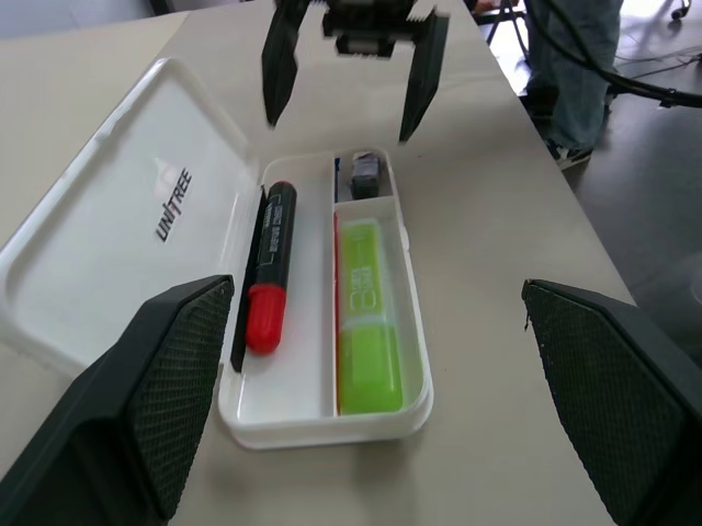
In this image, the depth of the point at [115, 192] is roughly 0.176 meters.
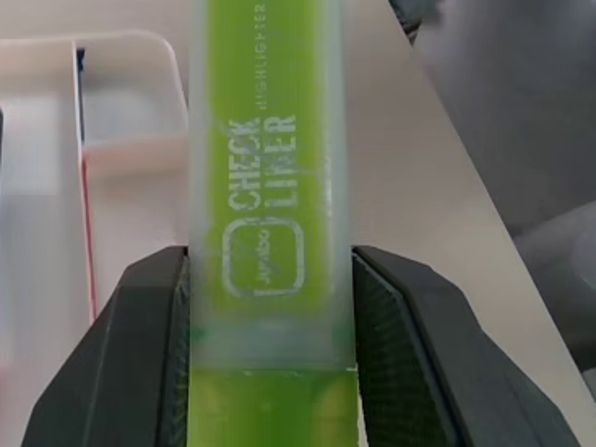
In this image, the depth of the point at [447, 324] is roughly 0.074 meters.
